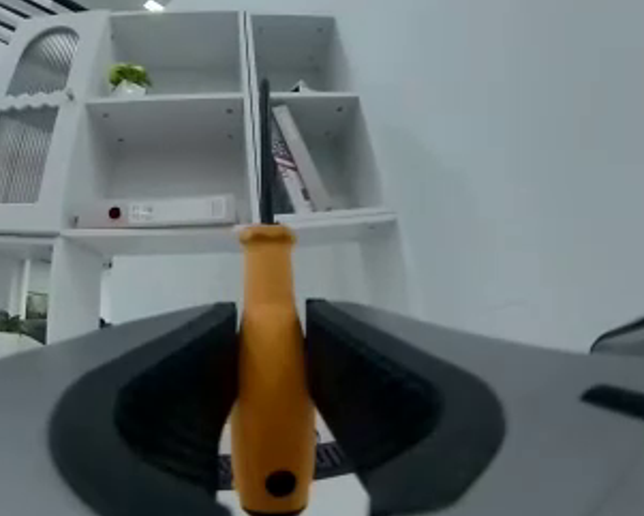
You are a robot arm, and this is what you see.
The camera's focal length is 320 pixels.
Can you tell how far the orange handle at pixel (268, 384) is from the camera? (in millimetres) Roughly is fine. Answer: 116 mm
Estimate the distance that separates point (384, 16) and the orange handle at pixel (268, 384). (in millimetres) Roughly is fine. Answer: 1313 mm
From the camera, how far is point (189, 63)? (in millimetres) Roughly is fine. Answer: 848 mm
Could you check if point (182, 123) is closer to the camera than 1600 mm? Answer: Yes
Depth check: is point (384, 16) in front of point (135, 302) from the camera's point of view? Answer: Yes
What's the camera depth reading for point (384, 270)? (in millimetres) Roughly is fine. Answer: 792 mm
